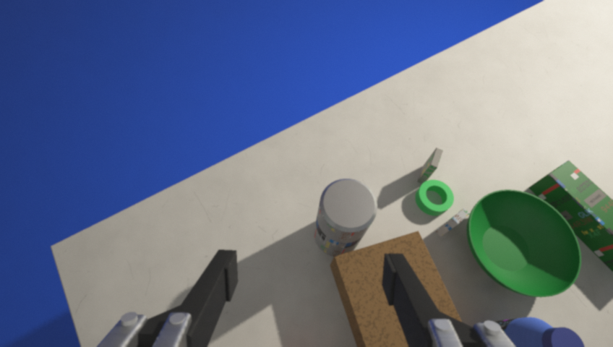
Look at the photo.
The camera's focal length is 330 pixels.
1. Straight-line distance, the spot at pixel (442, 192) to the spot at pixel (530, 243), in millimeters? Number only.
140
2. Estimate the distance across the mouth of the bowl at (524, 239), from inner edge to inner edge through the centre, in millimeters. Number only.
143
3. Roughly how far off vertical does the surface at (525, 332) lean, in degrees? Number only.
26
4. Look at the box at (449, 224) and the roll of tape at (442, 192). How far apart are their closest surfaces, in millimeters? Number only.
13
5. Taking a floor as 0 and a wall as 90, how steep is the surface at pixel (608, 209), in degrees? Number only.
0
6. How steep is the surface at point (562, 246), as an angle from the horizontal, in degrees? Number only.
56
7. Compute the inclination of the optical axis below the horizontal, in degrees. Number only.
62
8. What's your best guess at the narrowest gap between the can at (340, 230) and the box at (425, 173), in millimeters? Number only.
126
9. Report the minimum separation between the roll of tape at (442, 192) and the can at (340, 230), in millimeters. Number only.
103
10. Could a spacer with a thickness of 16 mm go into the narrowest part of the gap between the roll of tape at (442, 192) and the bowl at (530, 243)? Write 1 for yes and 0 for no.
1
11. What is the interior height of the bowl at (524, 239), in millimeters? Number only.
42
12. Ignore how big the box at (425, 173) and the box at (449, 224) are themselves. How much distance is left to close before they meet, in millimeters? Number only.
66
